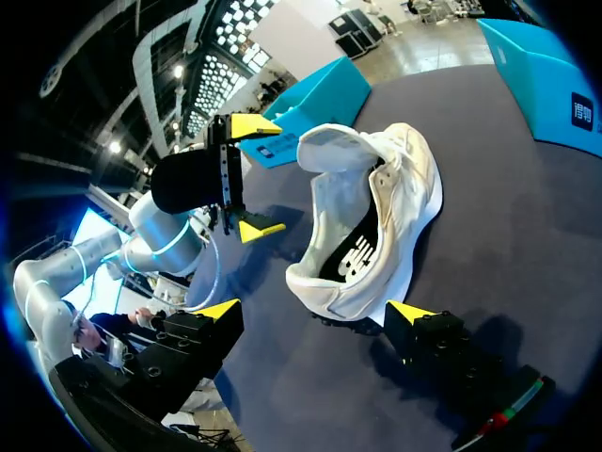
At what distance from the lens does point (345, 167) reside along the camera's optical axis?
7.67 inches

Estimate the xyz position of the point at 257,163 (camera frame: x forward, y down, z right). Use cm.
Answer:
(82.8, -30.6, -25.7)

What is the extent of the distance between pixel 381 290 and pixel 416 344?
9.9 cm

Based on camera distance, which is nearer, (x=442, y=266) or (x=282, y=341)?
(x=442, y=266)

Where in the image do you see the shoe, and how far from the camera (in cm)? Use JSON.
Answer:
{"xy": [368, 221], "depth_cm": 22.1}

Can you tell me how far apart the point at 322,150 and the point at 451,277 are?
0.18 m

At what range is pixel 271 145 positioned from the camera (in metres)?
0.52

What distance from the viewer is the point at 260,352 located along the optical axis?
295 mm

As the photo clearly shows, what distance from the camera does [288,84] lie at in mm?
5404

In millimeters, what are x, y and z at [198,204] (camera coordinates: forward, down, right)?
(196, -30, -131)

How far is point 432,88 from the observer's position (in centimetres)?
30.9

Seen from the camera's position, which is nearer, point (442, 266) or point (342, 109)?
point (442, 266)

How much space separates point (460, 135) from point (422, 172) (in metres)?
0.14

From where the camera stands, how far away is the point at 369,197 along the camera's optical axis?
0.22 metres

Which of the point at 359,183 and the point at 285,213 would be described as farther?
the point at 285,213

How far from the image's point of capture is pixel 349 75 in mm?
418

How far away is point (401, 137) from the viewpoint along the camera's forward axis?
21.6 centimetres

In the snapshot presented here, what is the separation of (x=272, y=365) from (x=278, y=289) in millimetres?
138
